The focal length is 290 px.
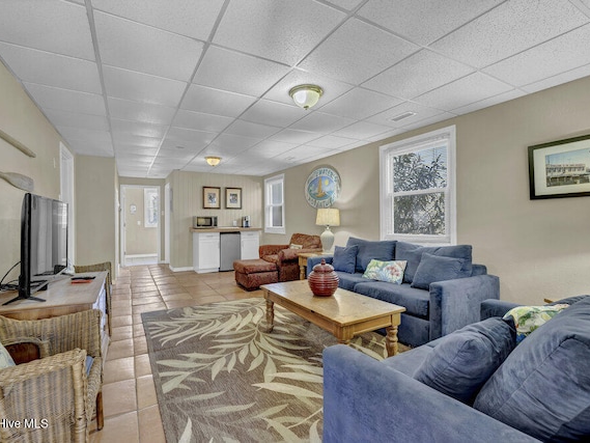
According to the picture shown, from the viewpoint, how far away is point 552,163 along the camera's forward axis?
109 inches

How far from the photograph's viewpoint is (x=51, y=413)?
3.71ft

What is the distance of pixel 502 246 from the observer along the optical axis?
316cm

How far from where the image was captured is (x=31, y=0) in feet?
5.08

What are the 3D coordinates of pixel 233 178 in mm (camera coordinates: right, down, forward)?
(-1659, -1148, 7700)

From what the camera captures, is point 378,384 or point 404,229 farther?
point 404,229

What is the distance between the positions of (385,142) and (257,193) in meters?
4.38

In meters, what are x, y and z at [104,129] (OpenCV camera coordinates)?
(-2.54, -1.23, 3.75)

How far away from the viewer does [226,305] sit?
4045 mm

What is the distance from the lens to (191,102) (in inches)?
116

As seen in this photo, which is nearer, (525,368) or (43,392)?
(525,368)

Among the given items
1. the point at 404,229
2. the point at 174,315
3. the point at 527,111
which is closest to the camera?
the point at 527,111

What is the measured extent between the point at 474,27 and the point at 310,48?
106cm

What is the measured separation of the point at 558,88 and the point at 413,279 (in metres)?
2.24

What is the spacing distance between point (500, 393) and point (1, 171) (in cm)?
319

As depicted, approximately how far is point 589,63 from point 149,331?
469 cm

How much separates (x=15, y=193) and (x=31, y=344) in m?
1.55

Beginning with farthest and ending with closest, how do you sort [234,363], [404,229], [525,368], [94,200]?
[94,200] → [404,229] → [234,363] → [525,368]

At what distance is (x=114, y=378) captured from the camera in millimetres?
2196

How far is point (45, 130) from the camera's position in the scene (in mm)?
3245

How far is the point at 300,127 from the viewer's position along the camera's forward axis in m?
3.83

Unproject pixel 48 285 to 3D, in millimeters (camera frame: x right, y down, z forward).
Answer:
(-1956, 508, 2218)
